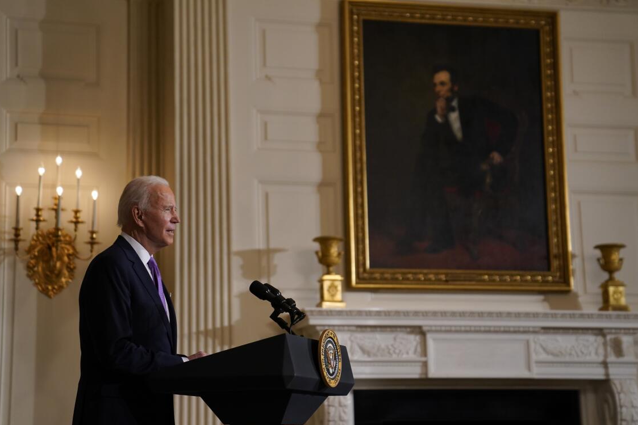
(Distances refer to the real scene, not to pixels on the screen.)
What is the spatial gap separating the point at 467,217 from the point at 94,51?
2823 mm

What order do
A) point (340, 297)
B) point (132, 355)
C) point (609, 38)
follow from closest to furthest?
point (132, 355) → point (340, 297) → point (609, 38)

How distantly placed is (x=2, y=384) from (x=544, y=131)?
441cm

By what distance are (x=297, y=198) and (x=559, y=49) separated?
2520 millimetres

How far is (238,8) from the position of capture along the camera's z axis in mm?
12878

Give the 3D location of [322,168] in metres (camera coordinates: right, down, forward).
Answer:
(0.02, -0.30, 12.70)

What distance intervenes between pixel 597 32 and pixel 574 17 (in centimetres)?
22

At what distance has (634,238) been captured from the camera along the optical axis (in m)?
13.5

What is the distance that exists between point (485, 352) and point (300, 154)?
1.89 meters

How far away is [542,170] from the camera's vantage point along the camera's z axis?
526 inches

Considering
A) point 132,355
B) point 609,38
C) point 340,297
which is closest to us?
point 132,355

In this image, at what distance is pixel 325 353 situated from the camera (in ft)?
17.9

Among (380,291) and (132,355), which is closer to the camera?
(132,355)

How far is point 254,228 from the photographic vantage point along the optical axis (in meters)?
12.3

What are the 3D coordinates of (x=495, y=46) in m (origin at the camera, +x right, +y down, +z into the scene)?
(1.30, -1.22, 13.63)

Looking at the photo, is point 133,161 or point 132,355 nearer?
point 132,355

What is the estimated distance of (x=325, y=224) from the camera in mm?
12563

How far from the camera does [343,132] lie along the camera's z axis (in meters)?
12.8

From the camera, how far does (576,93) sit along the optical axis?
542 inches

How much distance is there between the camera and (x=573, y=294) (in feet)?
42.7

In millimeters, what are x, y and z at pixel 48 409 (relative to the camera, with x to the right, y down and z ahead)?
(-1677, 1226, 11507)

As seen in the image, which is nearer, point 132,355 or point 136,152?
point 132,355

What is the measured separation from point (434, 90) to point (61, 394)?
3.58 m
